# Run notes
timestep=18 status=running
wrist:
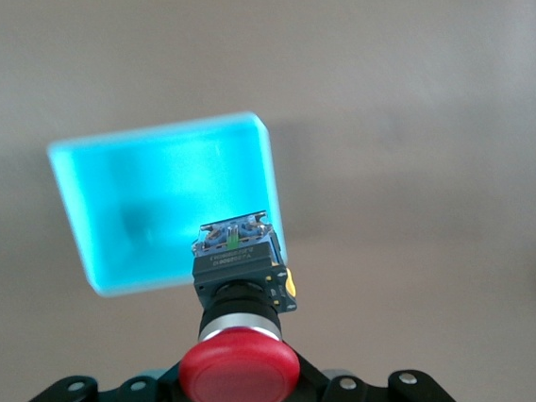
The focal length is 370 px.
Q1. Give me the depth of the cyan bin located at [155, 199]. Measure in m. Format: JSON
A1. {"answer_m": 0.324}

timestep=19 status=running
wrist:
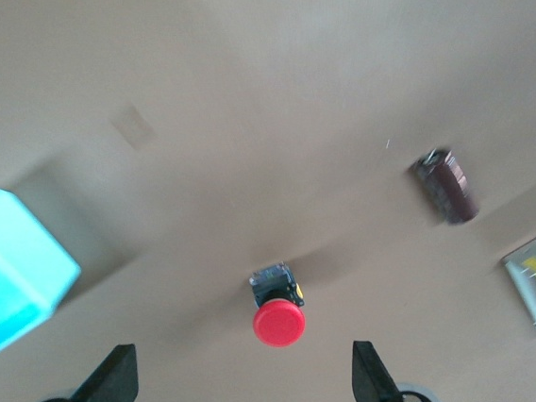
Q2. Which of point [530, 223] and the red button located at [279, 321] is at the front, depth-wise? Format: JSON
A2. {"answer": "red button located at [279, 321]"}

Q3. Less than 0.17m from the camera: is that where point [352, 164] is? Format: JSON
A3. {"answer": false}

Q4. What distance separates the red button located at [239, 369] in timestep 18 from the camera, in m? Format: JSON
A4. {"answer_m": 0.109}

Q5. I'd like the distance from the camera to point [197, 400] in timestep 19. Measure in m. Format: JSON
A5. {"answer_m": 0.373}

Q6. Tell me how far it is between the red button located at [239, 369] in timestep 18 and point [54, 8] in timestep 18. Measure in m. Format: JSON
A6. {"answer_m": 0.307}

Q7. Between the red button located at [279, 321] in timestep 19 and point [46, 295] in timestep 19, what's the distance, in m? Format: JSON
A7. {"answer_m": 0.176}

